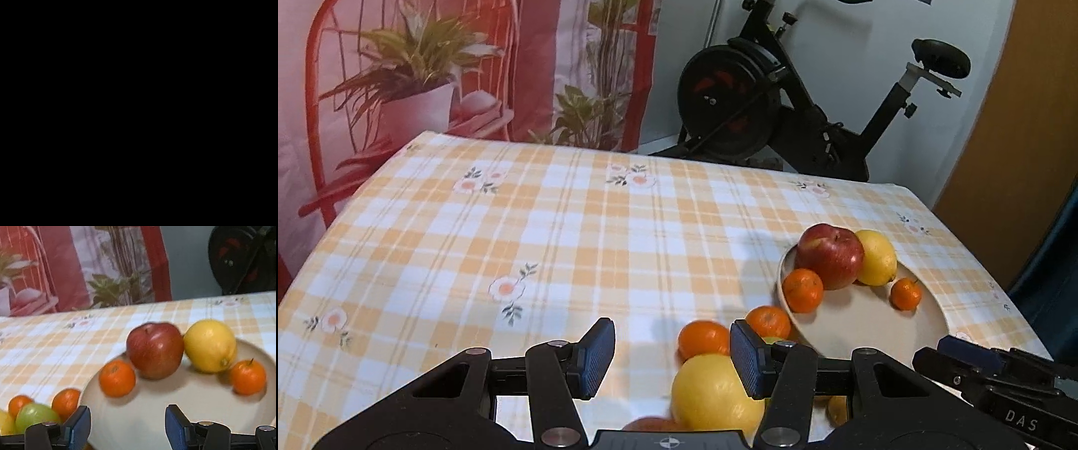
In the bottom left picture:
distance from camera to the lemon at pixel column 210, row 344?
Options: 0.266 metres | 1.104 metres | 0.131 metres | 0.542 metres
0.266 metres
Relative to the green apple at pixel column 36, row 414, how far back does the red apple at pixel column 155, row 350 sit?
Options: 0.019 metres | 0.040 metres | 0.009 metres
0.040 metres
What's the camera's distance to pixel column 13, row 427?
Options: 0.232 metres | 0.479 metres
0.232 metres
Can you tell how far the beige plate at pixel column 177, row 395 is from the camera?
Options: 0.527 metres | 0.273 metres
0.273 metres
